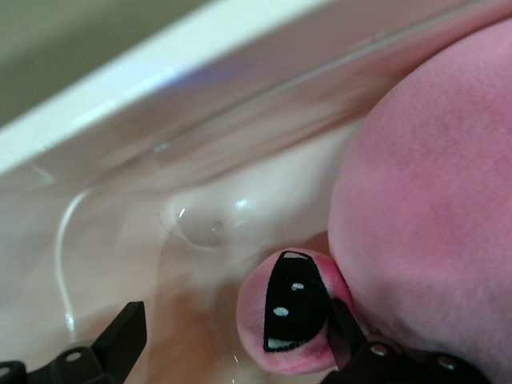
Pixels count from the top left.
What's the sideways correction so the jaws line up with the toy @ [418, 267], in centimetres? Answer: 7.1 to the right
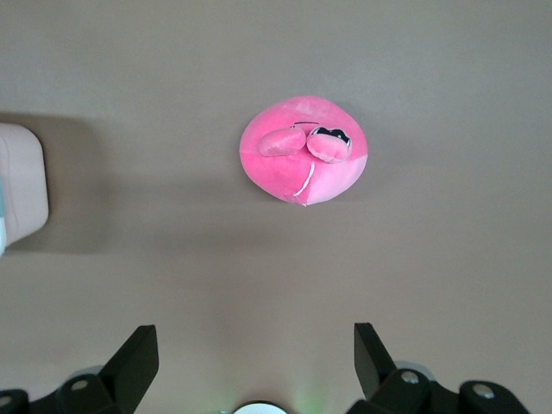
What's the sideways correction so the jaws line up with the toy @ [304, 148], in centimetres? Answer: 4.7 to the right
